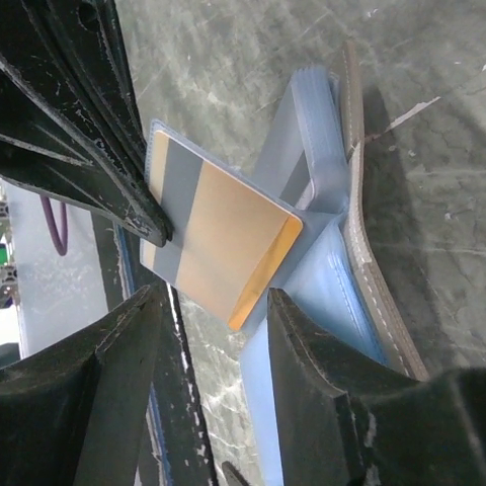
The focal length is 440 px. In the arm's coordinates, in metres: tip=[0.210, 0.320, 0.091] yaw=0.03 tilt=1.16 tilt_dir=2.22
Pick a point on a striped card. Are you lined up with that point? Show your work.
Striped card: at (237, 232)
Going straight down, the gripper lands at: (248, 292)
Offset right in the image ≈ 0.008 m, ignoring height (the point only appears left of the landing spot because of the viewpoint)
Offset up in the image ≈ 0.021 m
Image right, in the arm's axes = (cos(yaw), sin(yaw)) = (cos(0.03), sin(0.03)) = (1.000, 0.030)
Image up, in the arm's axes = (-sin(yaw), cos(yaw)) = (-0.030, 1.000)
Move = offset right × image right + offset up × image up = 0.008 × (1.000, 0.030) + 0.021 × (-0.030, 1.000) = (0.007, 0.021) m
New position = tip + move = (0.210, 0.320) + (0.007, 0.021) = (0.217, 0.341) m
Length of the move = √(0.007² + 0.021²) = 0.022 m
Lined up (within 0.02 m)? 0.022 ≥ 0.02, so no
